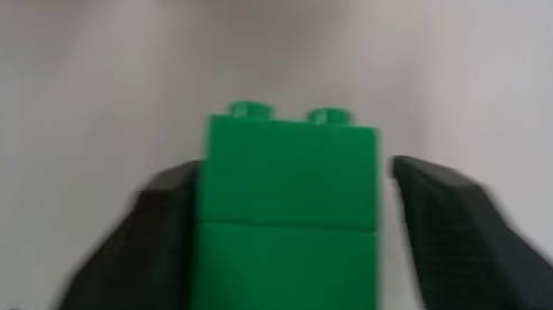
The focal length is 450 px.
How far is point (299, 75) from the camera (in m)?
0.12
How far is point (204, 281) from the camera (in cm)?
7.9
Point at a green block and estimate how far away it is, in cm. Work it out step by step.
Position in the image: (272, 284)
Edges: (192, 282), (375, 288)
Size in pixels = √((375 - 192)² + (288 - 282)²) = 183 px
Physical size ≈ 3.3 cm
Distance = focal length · physical size / size in pixels = 450 · 3.3 / 183 = 8.1 cm
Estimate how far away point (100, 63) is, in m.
0.12
